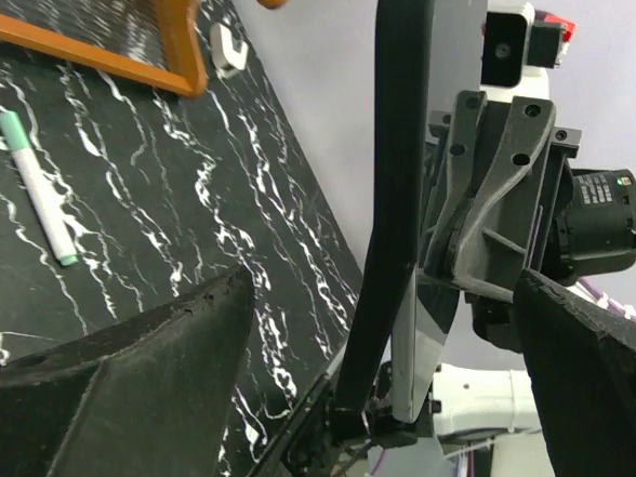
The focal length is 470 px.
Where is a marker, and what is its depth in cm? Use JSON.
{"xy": [42, 195], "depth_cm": 35.1}
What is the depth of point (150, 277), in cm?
42.0
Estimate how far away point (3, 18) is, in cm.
35.1
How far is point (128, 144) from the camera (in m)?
0.443
